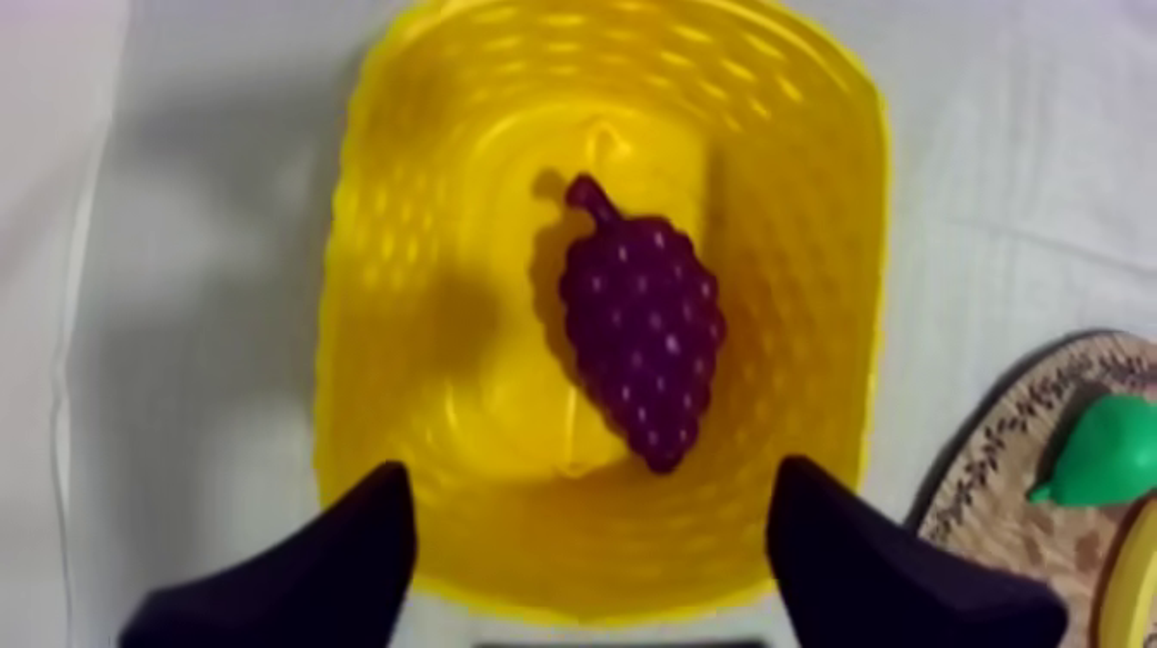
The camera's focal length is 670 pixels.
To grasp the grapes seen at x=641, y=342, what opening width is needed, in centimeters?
Just about 6.5 cm.
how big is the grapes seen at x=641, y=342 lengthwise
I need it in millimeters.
Somewhere around 108 mm.
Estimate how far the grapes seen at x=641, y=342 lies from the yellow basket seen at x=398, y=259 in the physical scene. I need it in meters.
Somewhere around 0.104 m.
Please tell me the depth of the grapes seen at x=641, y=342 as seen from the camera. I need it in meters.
0.266 m from the camera.
